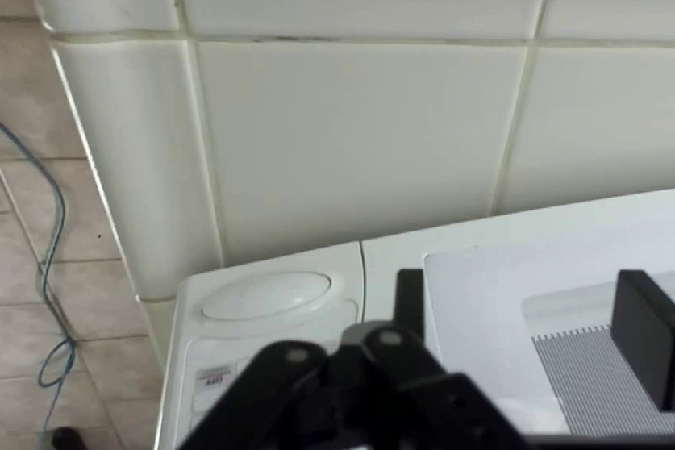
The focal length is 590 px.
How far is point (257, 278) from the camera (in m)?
0.298
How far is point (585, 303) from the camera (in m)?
0.280
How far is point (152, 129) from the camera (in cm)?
26.7
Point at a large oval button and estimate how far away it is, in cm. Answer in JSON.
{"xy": [266, 294], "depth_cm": 28.9}
